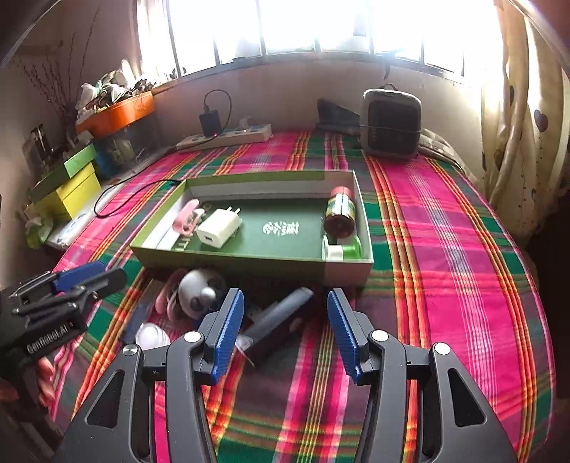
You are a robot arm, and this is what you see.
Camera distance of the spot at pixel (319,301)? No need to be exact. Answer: 7 inches.
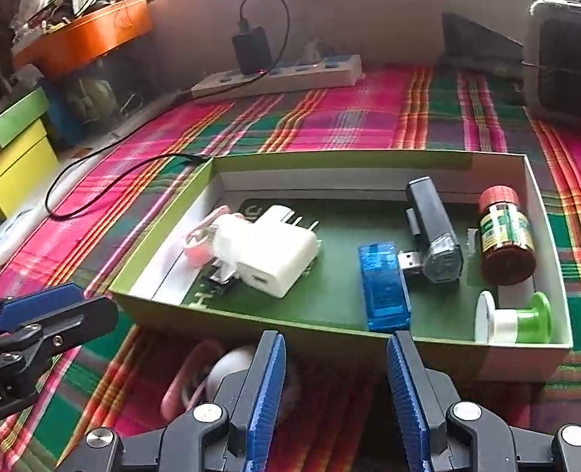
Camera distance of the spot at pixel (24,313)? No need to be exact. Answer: 6 inches.
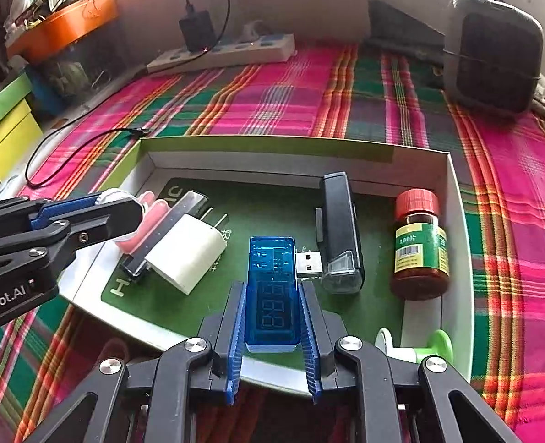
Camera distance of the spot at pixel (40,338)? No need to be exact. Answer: 6 inches.
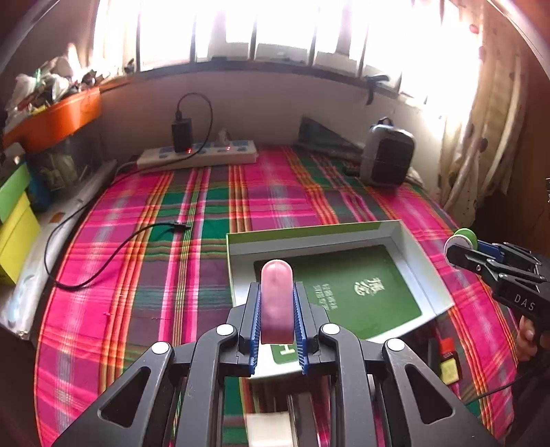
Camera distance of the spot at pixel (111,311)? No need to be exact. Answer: 7 inches.
